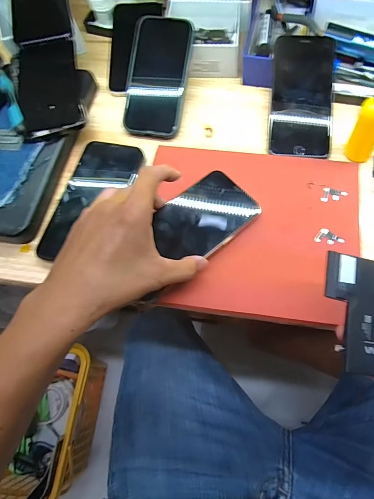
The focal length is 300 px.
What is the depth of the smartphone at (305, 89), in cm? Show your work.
Opposite edges: (304, 35), (298, 156)
Physical size across the line of sight: about 15.2 cm
Size in the image = sqrt((304 - 298)^2 + (156 - 35)^2) = 121 px
Distance = focal length * physical size / size in the image = 300 * 15.2 / 121 = 37.7 cm
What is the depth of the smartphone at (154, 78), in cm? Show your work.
Opposite edges: (167, 17), (149, 137)
Physical size across the line of sight: about 15.5 cm
Size in the image = sqrt((167 - 149)^2 + (137 - 17)^2) = 121 px
Distance = focal length * physical size / size in the image = 300 * 15.5 / 121 = 38.4 cm
